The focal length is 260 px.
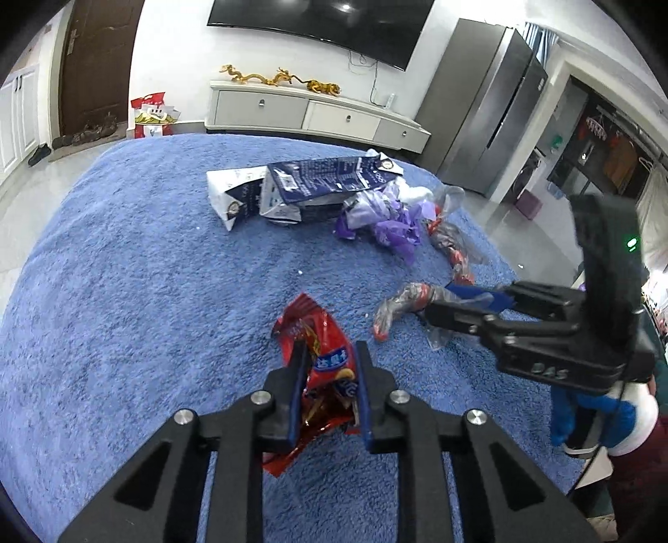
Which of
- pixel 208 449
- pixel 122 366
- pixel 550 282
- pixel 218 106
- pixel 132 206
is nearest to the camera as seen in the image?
pixel 208 449

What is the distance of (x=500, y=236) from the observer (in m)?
1.802

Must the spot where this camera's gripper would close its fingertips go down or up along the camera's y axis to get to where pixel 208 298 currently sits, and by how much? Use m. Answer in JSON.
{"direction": "up", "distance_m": 0.023}

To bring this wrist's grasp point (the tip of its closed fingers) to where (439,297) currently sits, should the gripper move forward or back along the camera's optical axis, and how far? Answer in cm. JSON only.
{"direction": "forward", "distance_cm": 5.5}

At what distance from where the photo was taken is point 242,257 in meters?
0.190

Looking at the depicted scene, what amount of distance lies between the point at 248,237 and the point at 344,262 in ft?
0.277

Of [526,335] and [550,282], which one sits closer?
[526,335]

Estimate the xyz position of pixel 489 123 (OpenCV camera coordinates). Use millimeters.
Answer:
(1403, -1395, 1609)

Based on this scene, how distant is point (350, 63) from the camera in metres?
1.430

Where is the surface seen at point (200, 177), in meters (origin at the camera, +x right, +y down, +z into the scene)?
(-0.147, -0.117, 0.246)

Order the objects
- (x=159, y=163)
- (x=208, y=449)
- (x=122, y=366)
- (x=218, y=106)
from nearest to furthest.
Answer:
(x=208, y=449), (x=122, y=366), (x=159, y=163), (x=218, y=106)

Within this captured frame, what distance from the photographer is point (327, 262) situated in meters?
0.215

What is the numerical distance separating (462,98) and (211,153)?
2247mm

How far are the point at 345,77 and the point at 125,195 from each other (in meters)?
2.027

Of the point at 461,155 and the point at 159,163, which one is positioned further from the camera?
the point at 461,155

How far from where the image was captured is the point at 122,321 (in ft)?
0.409

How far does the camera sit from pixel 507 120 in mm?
1620

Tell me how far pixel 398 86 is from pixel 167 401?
248.5 cm

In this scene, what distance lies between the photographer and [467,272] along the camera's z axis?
0.231 m

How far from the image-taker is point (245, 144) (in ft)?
1.088

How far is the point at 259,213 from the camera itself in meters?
0.230

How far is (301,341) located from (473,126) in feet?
7.652

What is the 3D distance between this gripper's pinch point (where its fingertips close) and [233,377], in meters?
0.058

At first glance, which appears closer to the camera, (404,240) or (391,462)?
(391,462)

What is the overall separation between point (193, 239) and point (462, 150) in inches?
91.41

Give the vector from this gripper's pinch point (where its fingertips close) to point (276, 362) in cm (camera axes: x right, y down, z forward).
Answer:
(-3.2, 1.3, 1.5)

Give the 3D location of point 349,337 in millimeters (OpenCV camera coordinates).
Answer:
(13, 38, 172)
